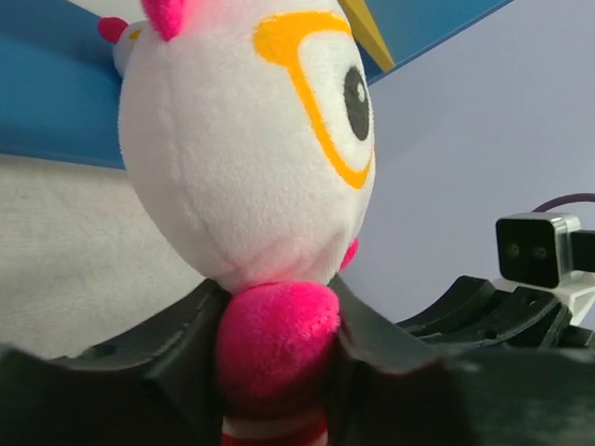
Prompt: farther from camera: pixel (x=458, y=286) or pixel (x=517, y=48)?
(A) pixel (x=458, y=286)
(B) pixel (x=517, y=48)
Response: (B)

Prompt: I want to know how far pixel (x=432, y=282) is from the camera.
(A) 368 mm
(B) 762 mm
Response: (B)

Prompt: pixel (x=470, y=242) or pixel (x=321, y=255) nearer to camera
(A) pixel (x=470, y=242)
(B) pixel (x=321, y=255)
Response: (B)

Prompt: I'd like the distance from the camera to pixel (x=448, y=277).
(A) 749 mm
(B) 469 mm
Response: (A)

Prompt: Find the distance between pixel (x=254, y=157) and the camera.
(A) 91 mm
(B) 45 mm
Response: (A)

Prompt: Using depth, how far is pixel (x=517, y=48) from pixel (x=254, y=157)?
(A) 490 mm
(B) 312 mm
(C) 769 mm
Response: (C)

